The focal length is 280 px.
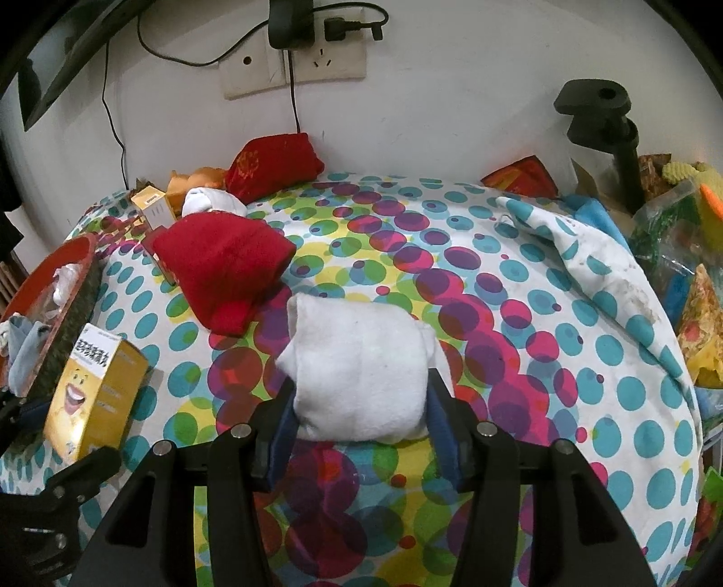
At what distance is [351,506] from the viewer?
95 mm

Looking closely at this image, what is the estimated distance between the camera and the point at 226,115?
0.25m

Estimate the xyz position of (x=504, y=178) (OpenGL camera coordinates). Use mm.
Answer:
(157, 140, -252)

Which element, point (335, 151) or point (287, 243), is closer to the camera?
point (287, 243)

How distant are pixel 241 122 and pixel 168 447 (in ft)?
1.12

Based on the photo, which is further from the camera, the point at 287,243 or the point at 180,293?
the point at 180,293

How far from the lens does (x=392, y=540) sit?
8.3 centimetres

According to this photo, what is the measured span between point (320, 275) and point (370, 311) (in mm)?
86

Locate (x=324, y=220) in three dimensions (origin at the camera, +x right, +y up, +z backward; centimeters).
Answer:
(-3.2, 7.5, -23.1)

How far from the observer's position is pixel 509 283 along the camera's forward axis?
17.3 cm

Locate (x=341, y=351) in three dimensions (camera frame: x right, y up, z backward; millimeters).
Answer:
(-7, -16, -97)

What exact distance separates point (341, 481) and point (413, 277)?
12.9 cm

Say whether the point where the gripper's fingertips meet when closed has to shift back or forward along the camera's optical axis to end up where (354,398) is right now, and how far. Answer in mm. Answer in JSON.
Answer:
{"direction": "back", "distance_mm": 34}

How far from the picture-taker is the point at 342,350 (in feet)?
0.32

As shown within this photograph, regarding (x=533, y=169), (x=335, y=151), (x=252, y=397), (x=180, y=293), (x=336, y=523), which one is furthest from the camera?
(x=335, y=151)

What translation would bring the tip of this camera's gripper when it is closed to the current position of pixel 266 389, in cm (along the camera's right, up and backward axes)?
(-5.0, -0.6, -0.4)

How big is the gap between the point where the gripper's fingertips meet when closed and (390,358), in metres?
0.04

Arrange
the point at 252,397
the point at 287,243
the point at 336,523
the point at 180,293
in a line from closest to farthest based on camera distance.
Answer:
the point at 336,523
the point at 252,397
the point at 287,243
the point at 180,293

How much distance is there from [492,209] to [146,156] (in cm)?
50.0

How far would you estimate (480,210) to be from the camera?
237mm

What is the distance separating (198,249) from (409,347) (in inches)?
4.75

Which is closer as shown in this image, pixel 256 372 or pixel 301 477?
pixel 301 477

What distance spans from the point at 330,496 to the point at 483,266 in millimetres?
172

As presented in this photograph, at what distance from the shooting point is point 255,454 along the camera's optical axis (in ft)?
0.22

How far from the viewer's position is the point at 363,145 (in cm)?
26.9

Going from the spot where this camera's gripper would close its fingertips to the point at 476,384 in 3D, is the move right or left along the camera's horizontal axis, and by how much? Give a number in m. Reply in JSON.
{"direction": "right", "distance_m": 0.057}

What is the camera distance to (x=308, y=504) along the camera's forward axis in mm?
96
